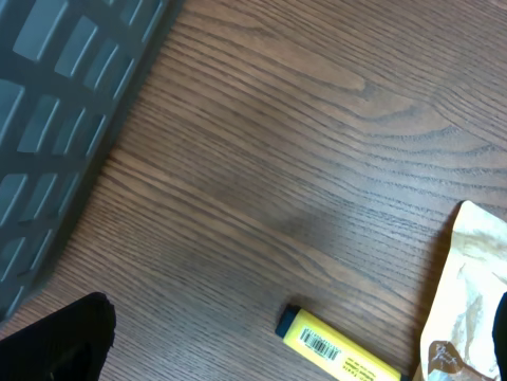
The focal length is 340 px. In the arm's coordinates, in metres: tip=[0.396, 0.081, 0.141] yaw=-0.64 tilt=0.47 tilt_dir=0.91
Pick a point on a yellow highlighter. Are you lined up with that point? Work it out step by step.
Yellow highlighter: at (315, 340)
Going straight down, the gripper lands at: (294, 243)
Gap right in the picture ≈ 0.015 m
Gap up in the picture ≈ -0.061 m
Picture right, in the arm's axes = (cos(yaw), sin(yaw)) = (cos(-0.64), sin(-0.64)) = (0.802, -0.597)
Picture up, in the arm's axes = (-sin(yaw), cos(yaw)) = (0.597, 0.802)
Move = gap right * picture right + gap up * picture up = 0.015 * (0.802, -0.597) + (-0.061) * (0.597, 0.802) = (-0.024, -0.058) m
Target = tip + move = (0.396, 0.081) + (-0.024, -0.058) = (0.372, 0.023) m
Distance to move = sqrt((-0.024)^2 + (-0.058)^2) = 0.063 m
Lined up (within 0.02 m)? 0.063 >= 0.02, so no
